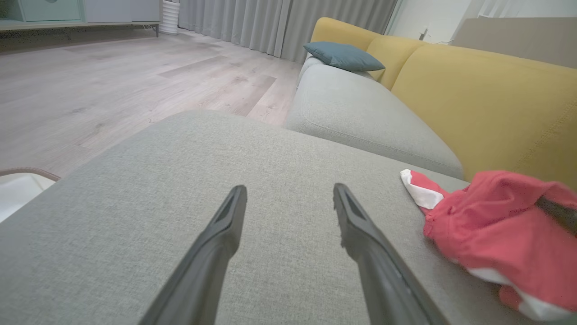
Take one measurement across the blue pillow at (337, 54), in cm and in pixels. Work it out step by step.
Real span: about 65.4 cm
Edge pixels: (304, 44), (384, 68)
Apparent span = sqrt((384 - 304)^2 + (68 - 44)^2) = 84 px
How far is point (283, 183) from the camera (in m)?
0.291
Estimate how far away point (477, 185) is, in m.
0.227
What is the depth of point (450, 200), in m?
0.242
